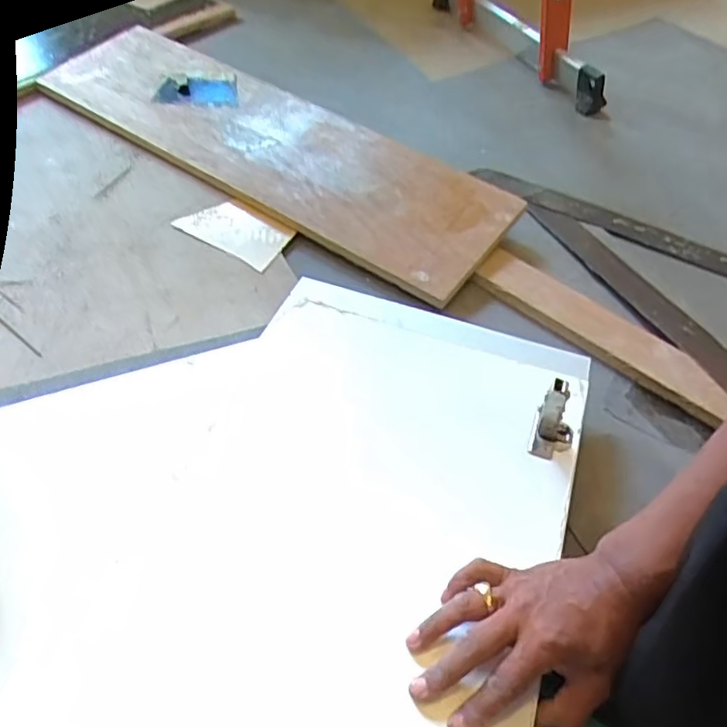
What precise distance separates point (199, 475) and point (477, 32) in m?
1.25

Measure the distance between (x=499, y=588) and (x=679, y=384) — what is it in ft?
1.30

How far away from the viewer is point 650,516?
0.42 m

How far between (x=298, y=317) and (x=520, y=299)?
29.7 centimetres

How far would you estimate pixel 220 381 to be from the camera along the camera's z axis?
24.60 inches

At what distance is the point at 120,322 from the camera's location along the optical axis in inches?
27.54

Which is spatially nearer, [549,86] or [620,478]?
[620,478]

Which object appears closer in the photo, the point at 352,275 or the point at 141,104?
the point at 352,275

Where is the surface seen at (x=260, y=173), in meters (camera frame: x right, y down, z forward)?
(-0.153, -0.281, 0.876)

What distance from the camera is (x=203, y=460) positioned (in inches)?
21.99

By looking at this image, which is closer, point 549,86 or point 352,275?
point 352,275

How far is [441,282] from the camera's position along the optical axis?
76.7 centimetres

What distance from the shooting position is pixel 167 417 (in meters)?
0.60

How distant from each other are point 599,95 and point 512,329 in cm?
62.2

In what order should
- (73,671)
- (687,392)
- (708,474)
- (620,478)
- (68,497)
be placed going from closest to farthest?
(708,474) → (73,671) → (68,497) → (620,478) → (687,392)

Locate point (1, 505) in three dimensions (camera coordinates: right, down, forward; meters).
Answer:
(-0.319, 0.125, 0.521)

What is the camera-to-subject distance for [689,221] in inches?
40.90

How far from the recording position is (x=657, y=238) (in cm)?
90.4

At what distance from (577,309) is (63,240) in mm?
675

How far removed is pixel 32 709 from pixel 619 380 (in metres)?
0.65

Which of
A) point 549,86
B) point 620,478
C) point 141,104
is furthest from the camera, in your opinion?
point 549,86

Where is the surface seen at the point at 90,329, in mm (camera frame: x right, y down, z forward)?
(-319, -40, 691)

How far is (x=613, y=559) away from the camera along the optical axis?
43.7cm
